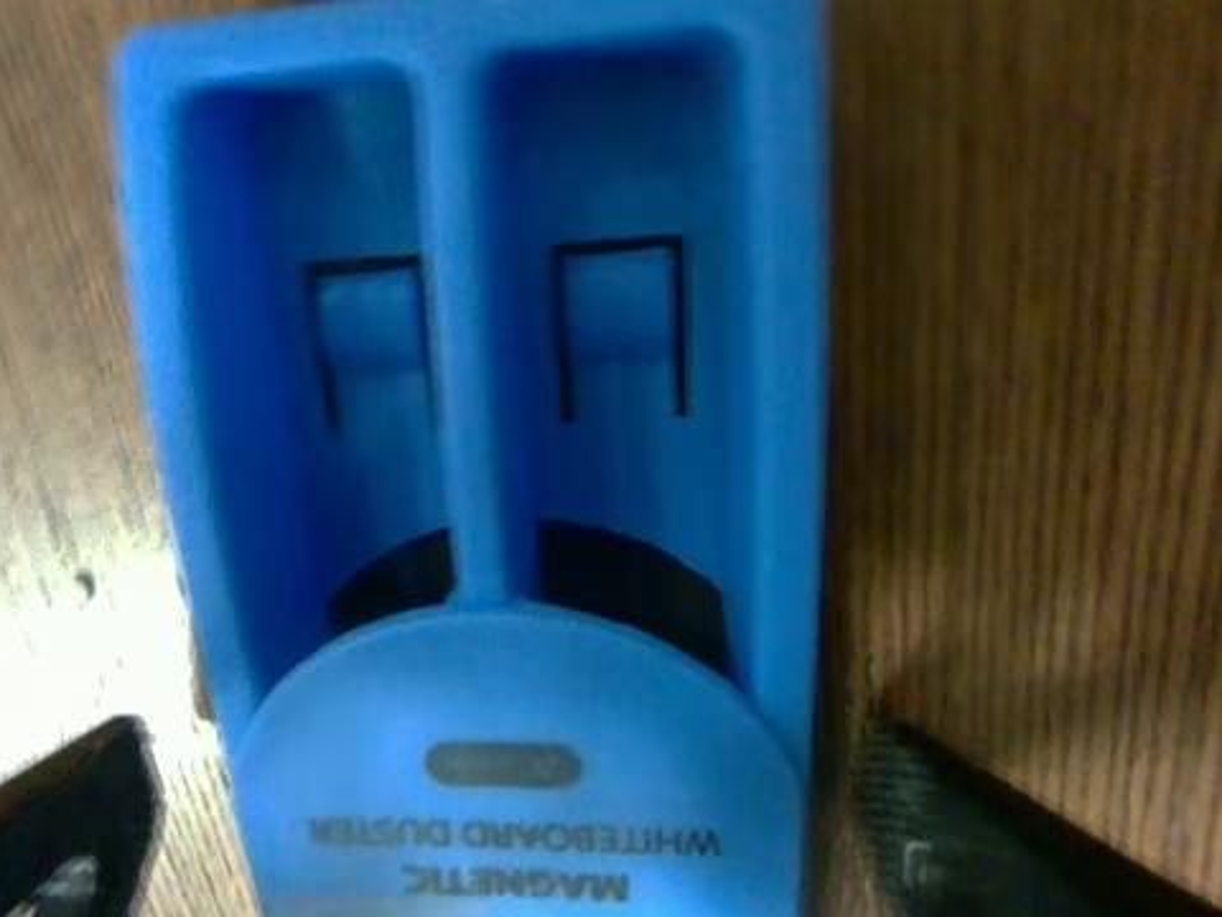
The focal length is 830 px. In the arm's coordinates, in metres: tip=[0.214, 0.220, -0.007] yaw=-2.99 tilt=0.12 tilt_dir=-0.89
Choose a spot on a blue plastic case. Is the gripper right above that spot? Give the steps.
Blue plastic case: pixel (477, 199)
Spot straight below the gripper: (510, 759)
Offset right in the image: about -0.002 m
Offset up in the image: about 0.062 m
Image right, in the arm's axes = (cos(yaw), sin(yaw)) = (cos(-2.99), sin(-2.99)) = (-0.989, -0.151)
Image up, in the arm's axes = (-sin(yaw), cos(yaw)) = (0.151, -0.989)
Move = offset right * image right + offset up * image up = -0.002 * (-0.989, -0.151) + 0.062 * (0.151, -0.989) = (0.011, -0.061) m
New position = tip + move = (0.214, 0.220) + (0.011, -0.061) = (0.225, 0.159) m
Length of the move = sqrt(0.011^2 + (-0.061)^2) = 0.062 m
Lined up (within 0.02 m)? 0.062 >= 0.02, so no
